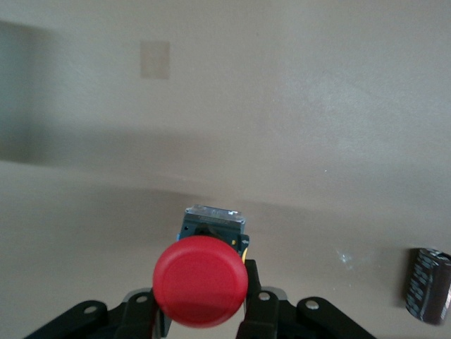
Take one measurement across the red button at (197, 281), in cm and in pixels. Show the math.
Physical span ≈ 3.9 cm
Opposite edges: (153, 281), (247, 281)
Span in the image = 247 − 153 = 94 px
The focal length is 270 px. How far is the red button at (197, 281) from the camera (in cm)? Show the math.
Distance = focal length × physical span ÷ span in the image = 270 × 3.9 ÷ 94 = 11.2 cm
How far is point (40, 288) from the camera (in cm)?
25.0
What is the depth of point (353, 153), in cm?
23.9
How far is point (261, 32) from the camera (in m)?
0.220
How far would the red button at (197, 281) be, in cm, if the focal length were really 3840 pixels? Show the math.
Distance = focal length × physical span ÷ span in the image = 3840 × 3.9 ÷ 94 = 159.3 cm
